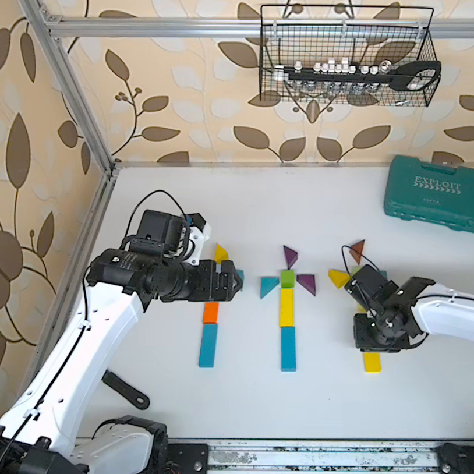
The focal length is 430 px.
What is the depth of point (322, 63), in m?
0.813
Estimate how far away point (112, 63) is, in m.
1.027
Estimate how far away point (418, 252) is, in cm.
105.7
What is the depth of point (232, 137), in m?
1.189
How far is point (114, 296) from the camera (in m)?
0.511
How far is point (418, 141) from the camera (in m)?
1.196
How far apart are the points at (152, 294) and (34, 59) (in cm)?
69.6
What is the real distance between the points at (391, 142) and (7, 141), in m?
0.915
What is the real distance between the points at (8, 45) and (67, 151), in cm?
29.2
